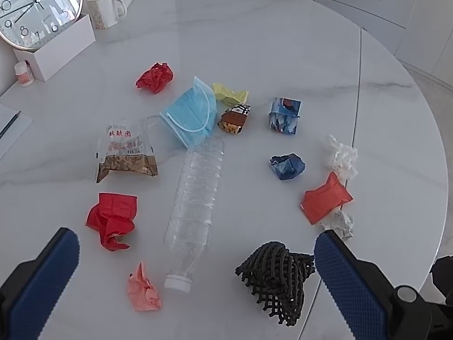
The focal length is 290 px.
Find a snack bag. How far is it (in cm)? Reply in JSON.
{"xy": [126, 153], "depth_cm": 42.3}
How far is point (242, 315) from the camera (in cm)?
31.9
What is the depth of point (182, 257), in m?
0.366
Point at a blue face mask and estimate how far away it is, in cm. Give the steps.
Location: (192, 118)
Endpoints: (177, 98), (212, 131)
Size in pixels = √((212 - 177)² + (131 - 98)²) = 48 px
Actual size ≈ 8.0 cm
Depth = focal length × actual size / size in pixels = 290 × 8.0 / 48 = 48.3 cm
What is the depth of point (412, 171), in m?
0.429
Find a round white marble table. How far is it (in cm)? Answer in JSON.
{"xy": [248, 29], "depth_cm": 71.2}
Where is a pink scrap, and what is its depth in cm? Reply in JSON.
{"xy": [145, 289], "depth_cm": 32.8}
